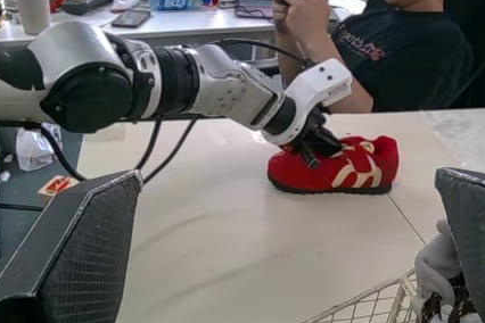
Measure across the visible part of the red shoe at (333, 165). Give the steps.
Physical size ≈ 15.7 cm
Edge pixels: (269, 165), (397, 165)
Size in pixels = 397 − 269 = 128 px
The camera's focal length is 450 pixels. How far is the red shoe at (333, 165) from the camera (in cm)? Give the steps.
Distance from the camera = focal length × physical size / size in pixels = 450 × 15.7 / 128 = 55.2 cm
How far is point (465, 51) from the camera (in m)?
0.931
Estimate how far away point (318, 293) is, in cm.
42.6
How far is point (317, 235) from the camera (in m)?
0.494
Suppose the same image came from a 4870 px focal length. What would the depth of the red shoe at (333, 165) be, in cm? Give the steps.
Distance from the camera = focal length × physical size / size in pixels = 4870 × 15.7 / 128 = 597.3 cm
